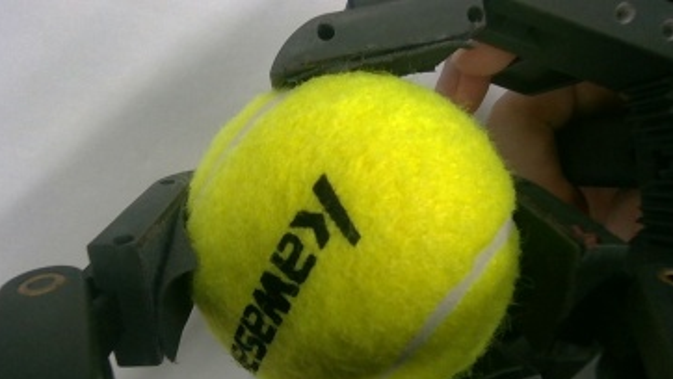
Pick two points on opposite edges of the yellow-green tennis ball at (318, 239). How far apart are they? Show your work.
Actual size ≈ 5.6 cm
Edges: (190, 239), (517, 239)
Apparent size = 517 - 190 = 327 px
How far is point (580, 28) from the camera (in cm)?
8.1
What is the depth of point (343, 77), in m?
0.080
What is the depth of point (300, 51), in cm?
7.9
